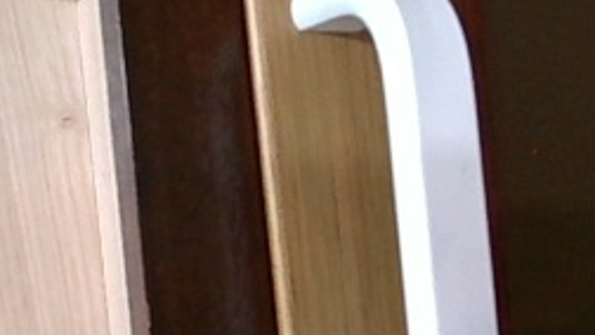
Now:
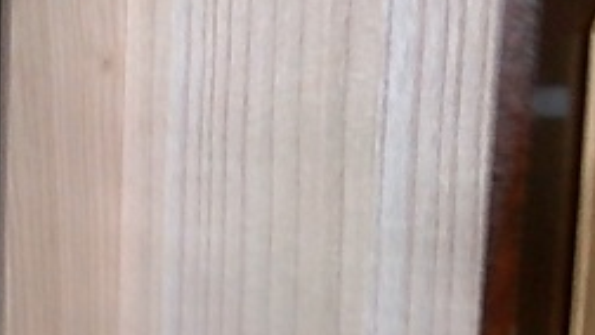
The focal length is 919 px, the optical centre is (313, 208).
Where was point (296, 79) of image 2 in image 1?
hidden
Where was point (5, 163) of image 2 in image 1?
out of view
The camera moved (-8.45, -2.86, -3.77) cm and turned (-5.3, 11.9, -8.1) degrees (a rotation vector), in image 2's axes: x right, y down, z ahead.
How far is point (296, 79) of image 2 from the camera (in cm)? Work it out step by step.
In image 1: hidden, so can't triangulate
Depth ≈ 31.6 cm
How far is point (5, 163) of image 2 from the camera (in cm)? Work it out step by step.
In image 1: out of view, so can't triangulate
Depth ≈ 34.7 cm
